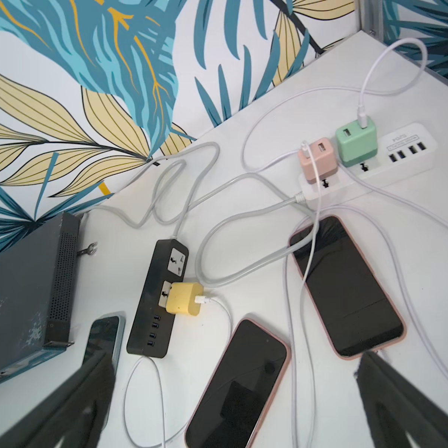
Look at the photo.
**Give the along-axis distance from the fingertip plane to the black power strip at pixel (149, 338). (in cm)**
Around 17.3 cm forward.

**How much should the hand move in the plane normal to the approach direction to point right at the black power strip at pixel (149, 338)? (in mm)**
The in-plane displacement from the gripper axis to the black power strip at pixel (149, 338) amounts to 116 mm to the left and 194 mm down.

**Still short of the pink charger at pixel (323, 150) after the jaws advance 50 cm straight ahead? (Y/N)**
N

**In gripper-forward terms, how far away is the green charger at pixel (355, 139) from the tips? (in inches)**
Approximately 9.4 in.

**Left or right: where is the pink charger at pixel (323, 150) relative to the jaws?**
The answer is right.

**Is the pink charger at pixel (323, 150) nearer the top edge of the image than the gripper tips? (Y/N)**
Y.

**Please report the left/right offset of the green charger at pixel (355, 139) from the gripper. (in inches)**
Estimate: 5.5 in to the right.

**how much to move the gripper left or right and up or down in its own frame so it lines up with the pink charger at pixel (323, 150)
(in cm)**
Aligning the claw with the pink charger at pixel (323, 150) in the gripper frame takes 10.6 cm to the right and 2.3 cm up.

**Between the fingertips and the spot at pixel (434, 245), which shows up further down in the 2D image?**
In the 2D image, the fingertips appear further down.

